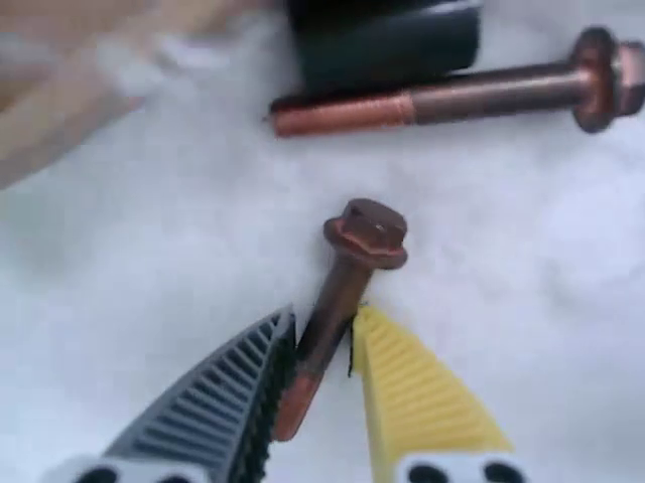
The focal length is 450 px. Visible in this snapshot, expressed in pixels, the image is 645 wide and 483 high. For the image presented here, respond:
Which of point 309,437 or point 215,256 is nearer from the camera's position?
point 215,256

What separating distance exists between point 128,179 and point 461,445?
0.322 ft

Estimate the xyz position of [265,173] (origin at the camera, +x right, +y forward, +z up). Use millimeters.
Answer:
(-15, 116, 17)

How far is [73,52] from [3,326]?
86mm

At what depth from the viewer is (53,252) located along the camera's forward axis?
127 mm

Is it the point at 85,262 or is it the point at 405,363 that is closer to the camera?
the point at 405,363

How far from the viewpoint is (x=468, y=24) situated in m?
0.094

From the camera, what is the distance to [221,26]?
0.339 ft

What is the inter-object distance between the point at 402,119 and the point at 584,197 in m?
0.052

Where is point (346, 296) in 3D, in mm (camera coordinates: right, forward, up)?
(6, 117, -14)

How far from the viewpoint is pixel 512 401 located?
0.465ft

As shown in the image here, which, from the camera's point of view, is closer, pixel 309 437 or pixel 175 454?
pixel 175 454

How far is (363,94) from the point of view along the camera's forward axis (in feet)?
0.344

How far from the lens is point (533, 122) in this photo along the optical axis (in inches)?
4.32

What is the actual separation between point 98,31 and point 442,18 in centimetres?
7.6

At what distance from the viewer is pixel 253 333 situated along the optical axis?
114 mm

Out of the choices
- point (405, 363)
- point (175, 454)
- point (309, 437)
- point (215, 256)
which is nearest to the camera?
point (175, 454)

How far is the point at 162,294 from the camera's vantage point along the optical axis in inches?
5.15

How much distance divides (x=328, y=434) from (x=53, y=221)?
0.341 ft

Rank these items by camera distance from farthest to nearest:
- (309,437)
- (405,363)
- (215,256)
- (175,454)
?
(309,437) > (215,256) > (405,363) > (175,454)

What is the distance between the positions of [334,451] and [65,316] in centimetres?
9.4

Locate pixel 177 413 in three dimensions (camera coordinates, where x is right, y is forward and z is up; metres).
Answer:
(-0.029, 0.090, -0.034)

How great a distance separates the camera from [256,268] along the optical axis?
12.6 centimetres
